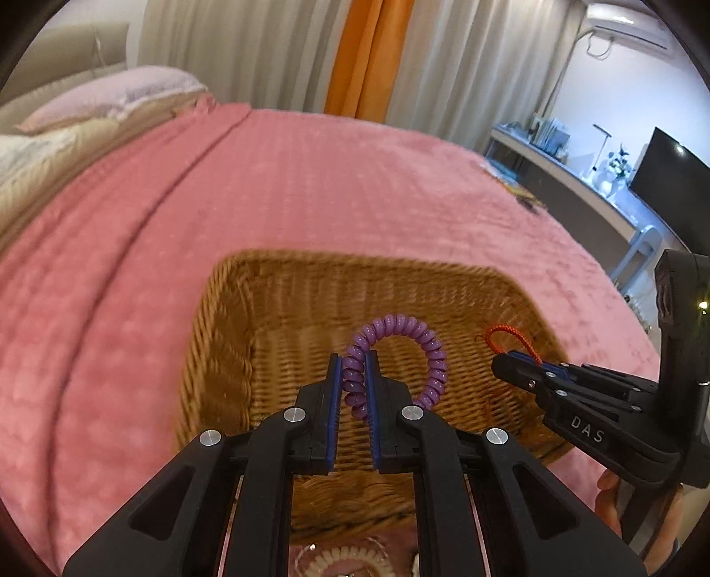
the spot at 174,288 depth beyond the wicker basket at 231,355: 60 mm
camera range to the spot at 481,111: 1541 mm
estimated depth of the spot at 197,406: 110 mm
